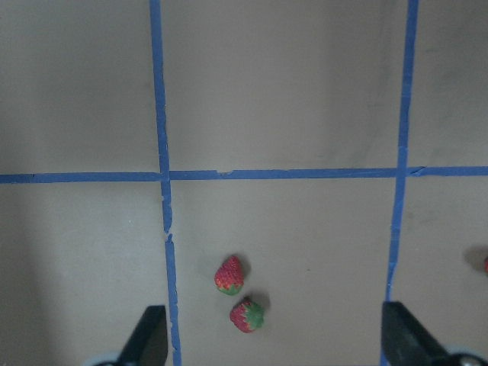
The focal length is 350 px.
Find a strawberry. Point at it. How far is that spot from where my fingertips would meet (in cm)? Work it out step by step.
Where the fingertips would meet: at (272, 311), depth ≈ 16.0 cm
Strawberry: at (229, 277), depth ≈ 36.3 cm
Forward = object depth − fingertip depth = 36.3 − 16.0 = 20.3 cm
Right of the fingertips ≈ -2.8 cm
Down from the fingertips ≈ 3.8 cm
Total distance = √(forward² + right² + down²) = √(20.3² + (-2.8)² + 3.8²) = 20.8 cm
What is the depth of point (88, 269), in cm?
38.7
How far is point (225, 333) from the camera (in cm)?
40.5
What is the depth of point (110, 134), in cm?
35.5
